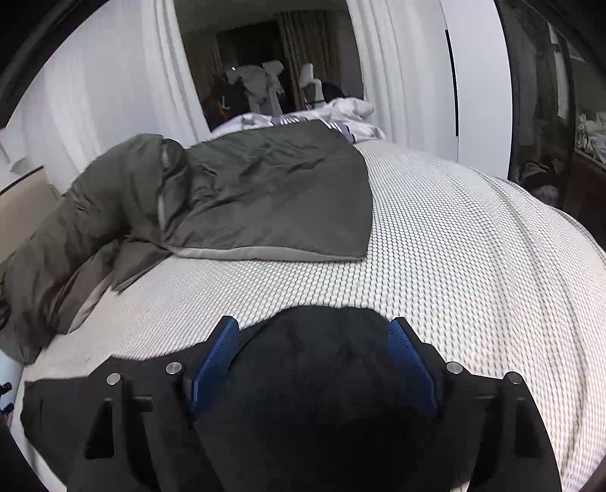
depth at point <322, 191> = 56 centimetres
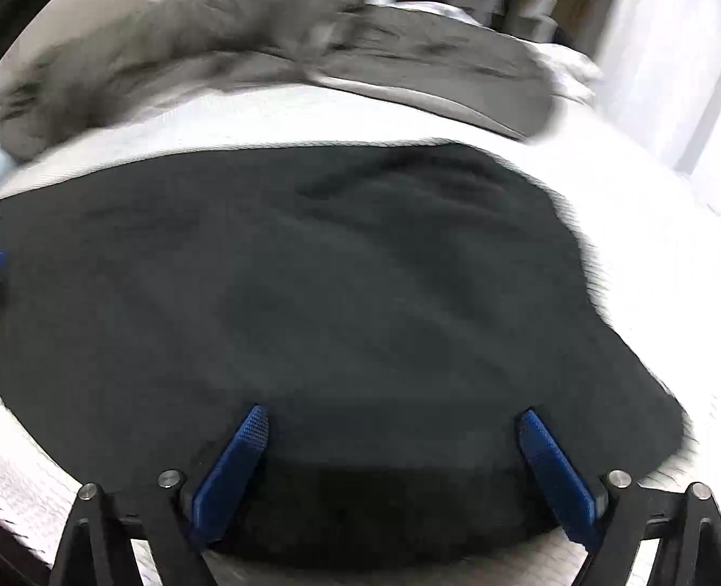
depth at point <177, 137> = 44 centimetres
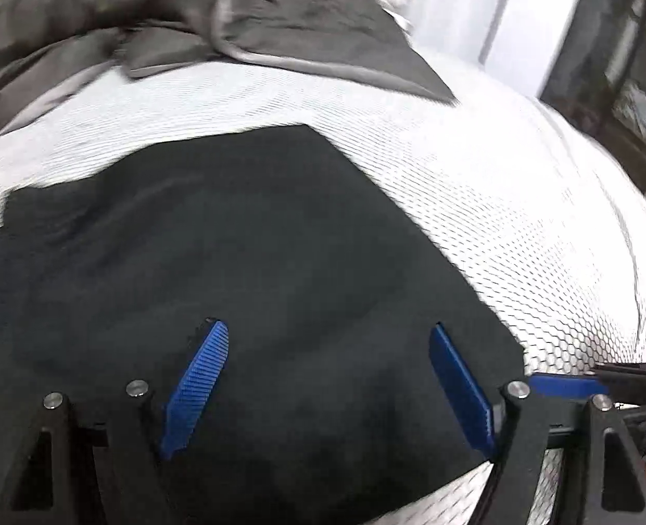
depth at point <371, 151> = 37 centimetres
